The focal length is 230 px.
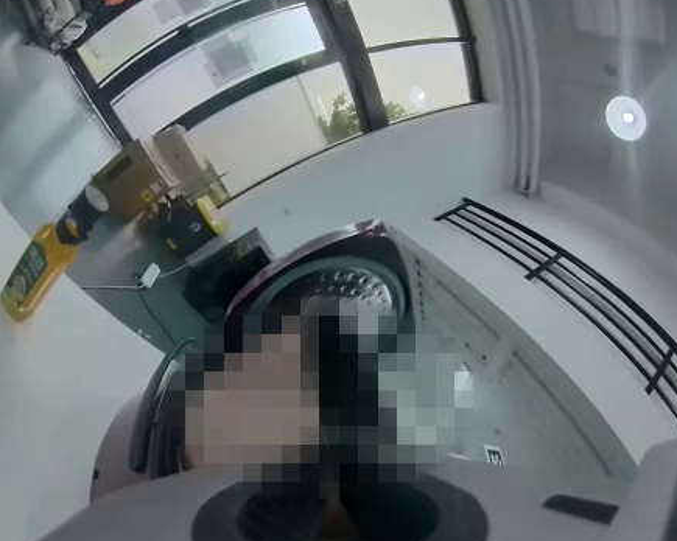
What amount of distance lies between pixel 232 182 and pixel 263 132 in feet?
2.09

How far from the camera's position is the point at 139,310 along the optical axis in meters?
1.25

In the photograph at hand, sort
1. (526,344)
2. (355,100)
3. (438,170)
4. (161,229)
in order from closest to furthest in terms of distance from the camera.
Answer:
(526,344) → (161,229) → (355,100) → (438,170)

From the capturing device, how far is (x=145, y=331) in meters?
1.22

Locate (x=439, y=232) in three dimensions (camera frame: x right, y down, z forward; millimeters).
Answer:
(1318, -528, 3021)

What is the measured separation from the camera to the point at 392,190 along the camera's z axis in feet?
9.79

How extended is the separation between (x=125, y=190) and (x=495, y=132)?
441.3cm

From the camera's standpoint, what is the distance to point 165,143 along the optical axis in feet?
5.49

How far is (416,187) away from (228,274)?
253.6 centimetres

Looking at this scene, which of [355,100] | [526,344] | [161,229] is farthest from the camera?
[355,100]

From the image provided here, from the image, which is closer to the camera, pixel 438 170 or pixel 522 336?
pixel 522 336

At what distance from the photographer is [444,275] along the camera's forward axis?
2452 mm

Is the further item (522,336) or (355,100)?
(355,100)

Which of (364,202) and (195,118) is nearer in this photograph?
(195,118)

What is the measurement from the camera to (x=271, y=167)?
258.7cm

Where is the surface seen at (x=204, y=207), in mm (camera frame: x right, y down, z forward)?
(-1225, -626, 2028)

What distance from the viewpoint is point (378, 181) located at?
9.436 ft

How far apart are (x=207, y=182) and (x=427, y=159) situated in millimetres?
2629

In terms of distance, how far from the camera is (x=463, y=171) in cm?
314.7

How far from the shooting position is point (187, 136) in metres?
1.81

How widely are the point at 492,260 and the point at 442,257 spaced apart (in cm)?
56.5

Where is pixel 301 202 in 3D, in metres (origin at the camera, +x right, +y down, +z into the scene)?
(-0.418, -0.781, 2.689)

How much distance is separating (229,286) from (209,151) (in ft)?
4.93
